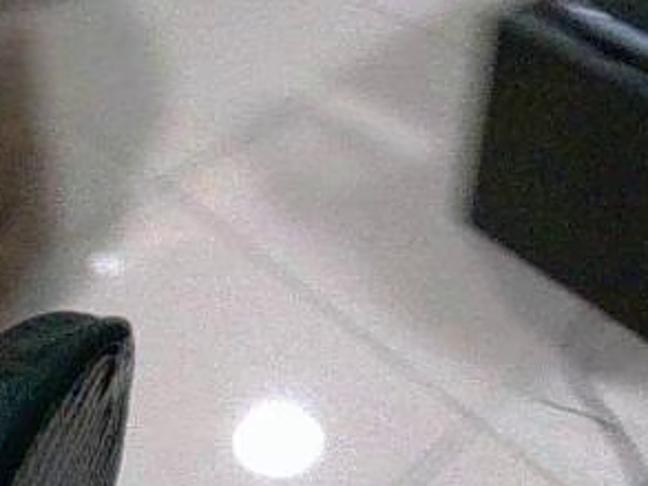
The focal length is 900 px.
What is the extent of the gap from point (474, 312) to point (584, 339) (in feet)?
0.428

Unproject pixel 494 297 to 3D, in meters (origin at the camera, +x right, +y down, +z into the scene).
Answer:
(0.204, 0.065, 1.063)

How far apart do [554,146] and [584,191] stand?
0.058 meters

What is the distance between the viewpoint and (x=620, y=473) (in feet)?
2.976

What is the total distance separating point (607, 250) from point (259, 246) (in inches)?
16.61

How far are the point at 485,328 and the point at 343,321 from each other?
0.539 feet

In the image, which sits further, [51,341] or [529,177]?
[529,177]

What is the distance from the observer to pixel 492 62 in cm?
96.3

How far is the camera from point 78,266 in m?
1.119

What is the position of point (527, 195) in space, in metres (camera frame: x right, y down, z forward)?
(0.236, -0.055, 1.031)

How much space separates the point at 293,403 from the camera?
967mm

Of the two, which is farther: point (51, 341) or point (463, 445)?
point (463, 445)

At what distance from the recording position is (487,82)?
3.231 feet

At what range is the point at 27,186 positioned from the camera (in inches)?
39.63

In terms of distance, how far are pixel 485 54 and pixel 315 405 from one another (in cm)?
42.1

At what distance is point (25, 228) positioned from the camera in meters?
1.027

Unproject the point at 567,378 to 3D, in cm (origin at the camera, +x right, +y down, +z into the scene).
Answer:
(27.2, 15.2, 98.7)

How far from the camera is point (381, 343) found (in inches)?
40.12

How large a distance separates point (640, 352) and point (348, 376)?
33.8cm

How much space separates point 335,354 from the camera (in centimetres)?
100.9
